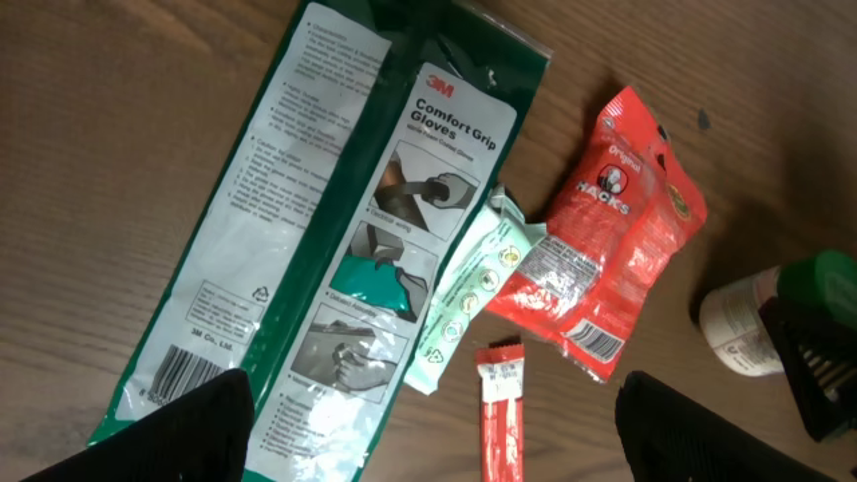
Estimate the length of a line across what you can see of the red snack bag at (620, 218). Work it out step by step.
Real span ≈ 15.3 cm
Endpoints: (547, 339), (667, 142)
Span in the image = √((667 − 547)² + (339 − 142)²) = 231 px
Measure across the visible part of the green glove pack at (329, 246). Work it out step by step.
Real span ≈ 12.8 cm
Endpoints: (213, 191), (431, 295)
Span in the image = √((431 − 213)² + (295 − 191)²) = 242 px
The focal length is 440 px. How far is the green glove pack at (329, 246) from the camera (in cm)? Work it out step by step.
Depth = focal length × real span ÷ span in the image = 440 × 12.8 ÷ 242 = 23.3 cm
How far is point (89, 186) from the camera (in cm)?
21.8
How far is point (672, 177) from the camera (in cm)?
29.1
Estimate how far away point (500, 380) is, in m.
0.29
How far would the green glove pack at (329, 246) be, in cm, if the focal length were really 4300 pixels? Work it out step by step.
Depth = focal length × real span ÷ span in the image = 4300 × 12.8 ÷ 242 = 227.4 cm
